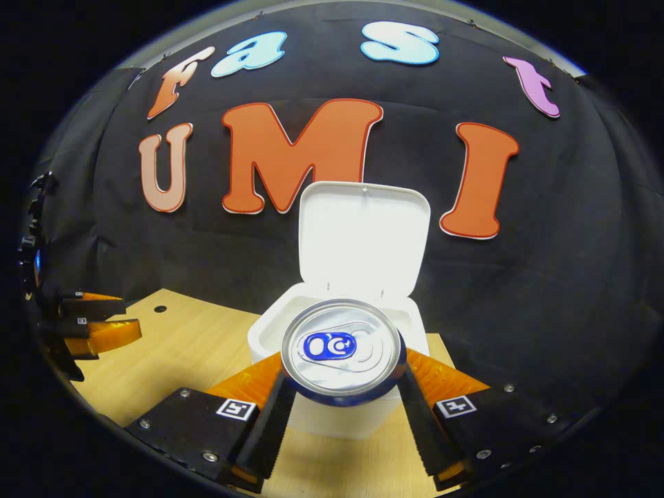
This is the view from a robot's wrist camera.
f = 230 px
<question>Depth reading at the surface at column 203, row 288?</question>
<answer>65.6 cm.</answer>
<question>What's the camera's distance to the blue pop can near column 343, row 349?</question>
<answer>10.0 cm.</answer>
<question>Between the surface at column 267, row 135 and the surface at column 234, row 253, how much farther out is the latter?</question>
<answer>16.3 cm.</answer>
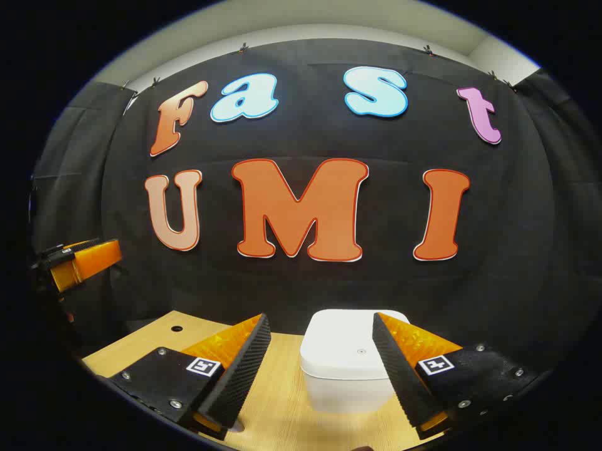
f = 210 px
<question>Depth reading at the white garbage bin near column 339, row 369?</question>
<answer>21.0 cm.</answer>
<question>What's the camera's distance to the surface at column 469, row 183?</question>
<answer>41.7 cm.</answer>
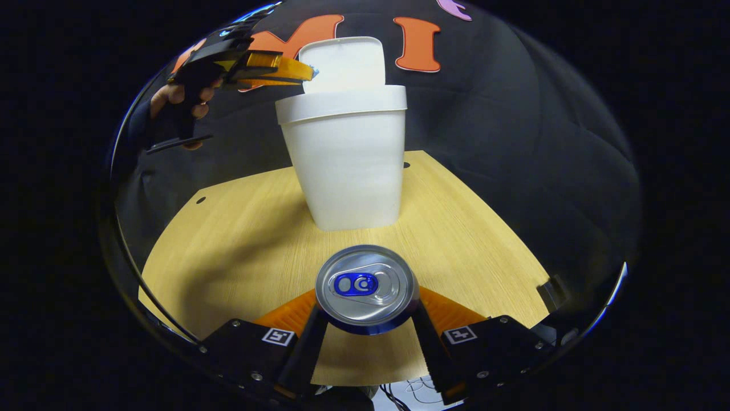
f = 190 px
<question>Depth reading at the light wooden table near column 473, row 228?</question>
<answer>31.2 cm.</answer>
<question>What's the camera's distance to the white bin near column 347, row 165?</question>
<answer>25.2 cm.</answer>
